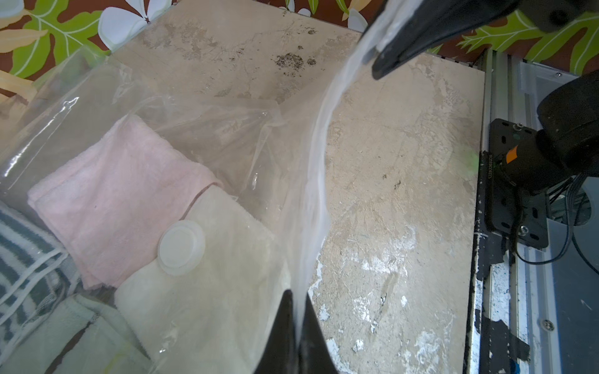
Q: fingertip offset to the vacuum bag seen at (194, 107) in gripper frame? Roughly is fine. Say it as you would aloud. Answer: Left: one hundred eighty millimetres, then up: thirty-four millimetres, then forward: three hundred twenty-two millimetres.
